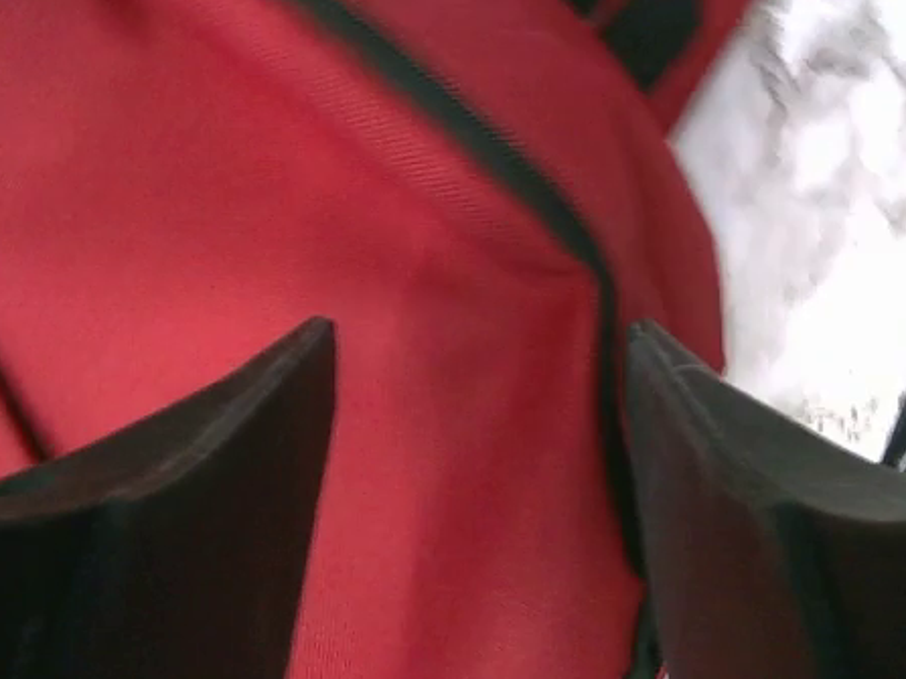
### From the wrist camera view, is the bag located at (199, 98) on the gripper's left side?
yep

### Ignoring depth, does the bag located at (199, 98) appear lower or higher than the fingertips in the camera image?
higher

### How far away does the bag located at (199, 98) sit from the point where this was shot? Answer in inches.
around 7.8 inches

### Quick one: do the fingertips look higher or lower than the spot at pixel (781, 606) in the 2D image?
higher

